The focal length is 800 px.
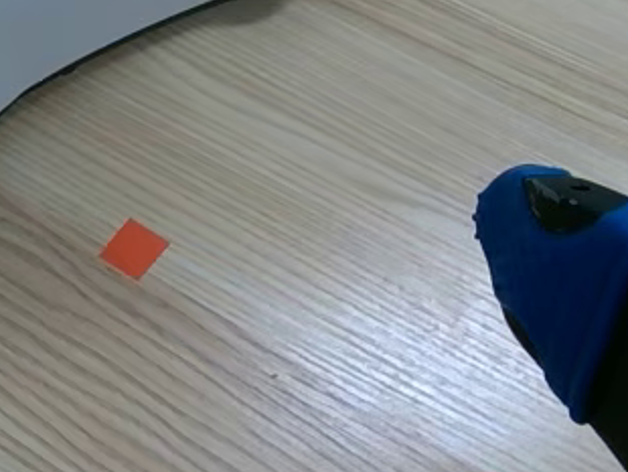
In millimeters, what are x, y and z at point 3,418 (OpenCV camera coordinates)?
(-105, 62, 265)

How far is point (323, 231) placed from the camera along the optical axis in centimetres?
31.6

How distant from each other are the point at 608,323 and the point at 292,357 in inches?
8.00

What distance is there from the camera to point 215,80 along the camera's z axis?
340 millimetres

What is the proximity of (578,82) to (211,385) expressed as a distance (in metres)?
0.22

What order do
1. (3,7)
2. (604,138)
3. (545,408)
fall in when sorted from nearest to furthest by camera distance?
(3,7) → (545,408) → (604,138)

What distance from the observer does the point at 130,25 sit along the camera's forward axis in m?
0.32

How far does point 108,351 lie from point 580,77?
0.804ft

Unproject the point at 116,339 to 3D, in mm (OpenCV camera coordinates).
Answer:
(-71, 37, 284)

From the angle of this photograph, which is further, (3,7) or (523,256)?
(3,7)

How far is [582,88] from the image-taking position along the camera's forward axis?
0.37 meters

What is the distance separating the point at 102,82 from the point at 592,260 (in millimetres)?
273

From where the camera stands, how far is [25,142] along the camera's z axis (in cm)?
31.2

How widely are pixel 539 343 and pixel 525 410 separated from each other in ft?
0.66

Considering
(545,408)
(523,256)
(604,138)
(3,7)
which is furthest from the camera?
(604,138)

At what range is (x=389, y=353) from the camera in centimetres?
29.9

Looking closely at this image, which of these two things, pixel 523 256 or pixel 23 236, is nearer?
pixel 523 256

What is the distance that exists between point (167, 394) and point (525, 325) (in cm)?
19.1

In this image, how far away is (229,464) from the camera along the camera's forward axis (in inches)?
10.72

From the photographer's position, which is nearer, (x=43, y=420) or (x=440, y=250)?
(x=43, y=420)

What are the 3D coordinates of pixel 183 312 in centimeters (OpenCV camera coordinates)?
(-4.8, 2.8, 29.2)

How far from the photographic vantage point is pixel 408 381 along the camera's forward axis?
0.30m

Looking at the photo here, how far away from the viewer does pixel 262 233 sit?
1.023 ft
